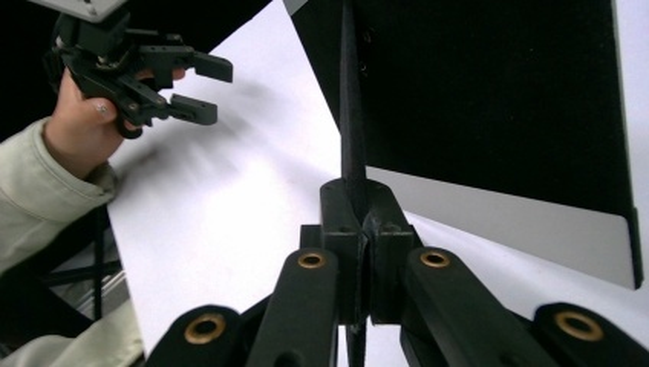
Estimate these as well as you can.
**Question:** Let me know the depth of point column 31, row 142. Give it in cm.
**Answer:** 32.6 cm

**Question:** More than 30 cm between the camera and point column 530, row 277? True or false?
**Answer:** false

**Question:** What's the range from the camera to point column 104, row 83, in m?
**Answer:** 0.286 m

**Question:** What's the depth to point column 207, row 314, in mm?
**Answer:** 59 mm

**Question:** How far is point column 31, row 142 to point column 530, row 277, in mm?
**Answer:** 434 mm

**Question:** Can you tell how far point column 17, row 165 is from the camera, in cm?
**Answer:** 32.6 cm

